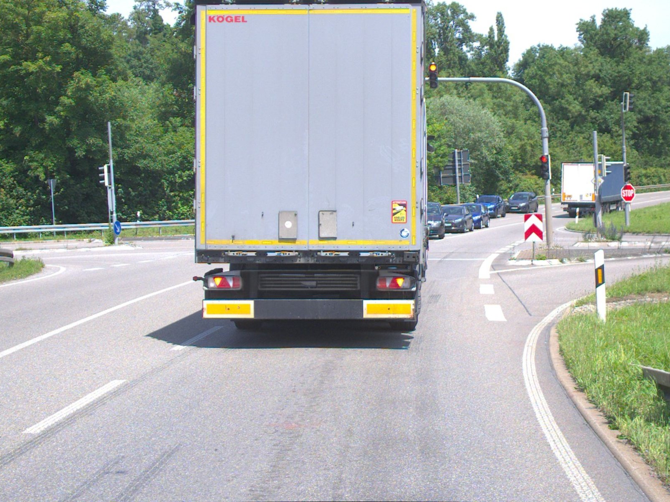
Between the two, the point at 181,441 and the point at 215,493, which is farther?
the point at 181,441

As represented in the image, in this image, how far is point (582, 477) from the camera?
840 centimetres

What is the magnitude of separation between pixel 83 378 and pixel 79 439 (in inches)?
148

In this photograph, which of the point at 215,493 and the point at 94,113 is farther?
the point at 94,113

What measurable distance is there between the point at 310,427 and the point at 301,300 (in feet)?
21.2

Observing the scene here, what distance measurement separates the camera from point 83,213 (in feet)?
255

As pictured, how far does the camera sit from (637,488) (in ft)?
26.5

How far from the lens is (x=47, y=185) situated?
75.2m

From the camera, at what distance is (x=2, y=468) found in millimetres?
8901

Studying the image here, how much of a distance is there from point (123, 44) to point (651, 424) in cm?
7057

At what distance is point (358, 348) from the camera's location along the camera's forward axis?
16.5 metres

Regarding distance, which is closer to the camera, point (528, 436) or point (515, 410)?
point (528, 436)

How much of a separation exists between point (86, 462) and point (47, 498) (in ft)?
3.93

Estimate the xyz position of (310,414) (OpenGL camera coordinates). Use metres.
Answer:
(-0.19, -1.25, -11.06)

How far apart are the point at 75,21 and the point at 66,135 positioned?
234 inches

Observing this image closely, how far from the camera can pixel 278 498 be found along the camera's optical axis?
7.85 m

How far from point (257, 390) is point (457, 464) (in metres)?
4.06

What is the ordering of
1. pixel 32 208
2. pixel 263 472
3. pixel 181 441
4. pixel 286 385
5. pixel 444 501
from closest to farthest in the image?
pixel 444 501
pixel 263 472
pixel 181 441
pixel 286 385
pixel 32 208

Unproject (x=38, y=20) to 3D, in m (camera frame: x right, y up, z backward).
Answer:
(-15.40, 11.90, -74.65)

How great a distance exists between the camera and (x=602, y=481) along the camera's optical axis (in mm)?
8353

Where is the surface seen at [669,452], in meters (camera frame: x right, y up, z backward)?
(2.00, -1.20, -8.58)

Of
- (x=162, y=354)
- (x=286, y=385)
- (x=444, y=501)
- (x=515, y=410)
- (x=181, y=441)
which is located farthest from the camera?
(x=162, y=354)

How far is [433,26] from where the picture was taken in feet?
50.9
